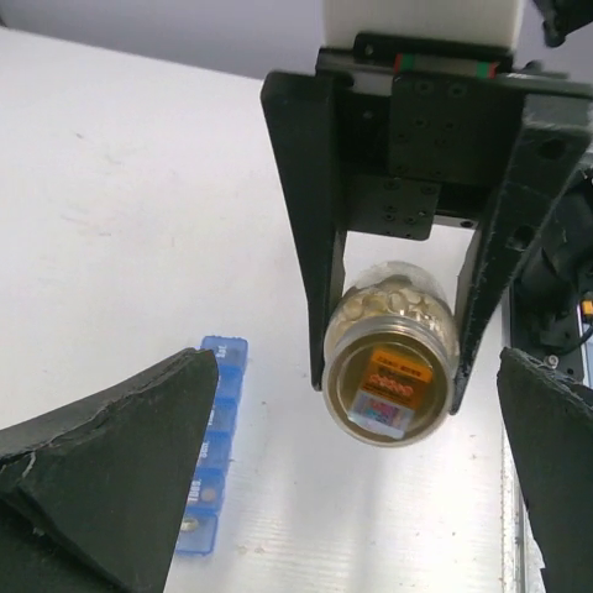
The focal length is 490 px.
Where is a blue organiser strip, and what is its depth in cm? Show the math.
Pixel: (206, 493)
Edges: (198, 553), (225, 338)
Apparent span = √((225 − 198)² + (553 − 338)²) = 217 px
Physical span ≈ 16.7 cm
Distance = focal length × physical span / apparent span = 490 × 16.7 / 217 = 37.7 cm
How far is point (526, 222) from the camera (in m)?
0.163
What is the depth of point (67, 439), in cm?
7.9
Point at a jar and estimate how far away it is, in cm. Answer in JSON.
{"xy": [391, 346], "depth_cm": 14.2}
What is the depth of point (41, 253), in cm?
46.7
